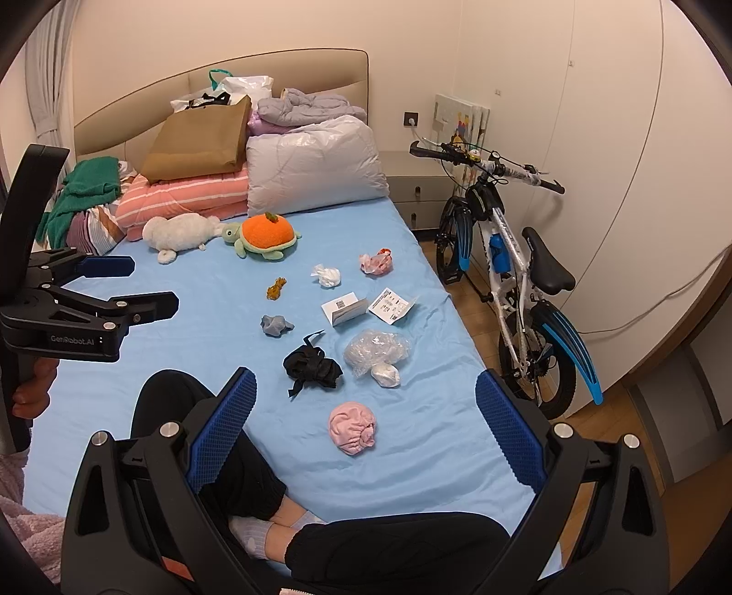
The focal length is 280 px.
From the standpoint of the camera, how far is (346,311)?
61.1 cm

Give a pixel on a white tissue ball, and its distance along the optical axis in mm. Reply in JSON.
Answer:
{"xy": [328, 275], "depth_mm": 728}

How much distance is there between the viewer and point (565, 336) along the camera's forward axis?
2.136ft

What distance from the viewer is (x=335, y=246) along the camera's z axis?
854 mm

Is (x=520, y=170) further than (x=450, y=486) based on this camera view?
Yes

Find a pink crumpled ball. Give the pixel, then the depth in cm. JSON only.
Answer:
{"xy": [352, 427], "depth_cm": 43.1}

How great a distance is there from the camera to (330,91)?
1094mm

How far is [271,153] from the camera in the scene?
0.808 m

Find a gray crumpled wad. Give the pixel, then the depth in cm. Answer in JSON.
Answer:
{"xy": [275, 325], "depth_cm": 60.6}

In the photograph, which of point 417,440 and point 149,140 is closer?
point 417,440

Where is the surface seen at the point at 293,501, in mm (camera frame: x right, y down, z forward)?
(-127, 362, 384)

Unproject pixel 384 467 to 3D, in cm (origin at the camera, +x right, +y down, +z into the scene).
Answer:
(3.3, 31.2, 43.8)

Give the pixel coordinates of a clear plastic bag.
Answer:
[375, 350]

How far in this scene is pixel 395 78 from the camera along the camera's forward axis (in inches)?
46.60

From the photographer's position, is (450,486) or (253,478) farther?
(450,486)

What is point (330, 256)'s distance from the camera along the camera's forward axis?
0.826m

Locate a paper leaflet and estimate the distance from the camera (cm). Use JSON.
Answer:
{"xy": [391, 305], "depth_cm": 69.2}

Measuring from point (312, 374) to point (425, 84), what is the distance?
1.572 metres

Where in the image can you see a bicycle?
[508,274]

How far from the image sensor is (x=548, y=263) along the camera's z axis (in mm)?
687

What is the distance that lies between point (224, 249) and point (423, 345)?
2.229 ft

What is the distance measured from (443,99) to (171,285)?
5.099ft

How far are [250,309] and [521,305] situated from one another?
817mm
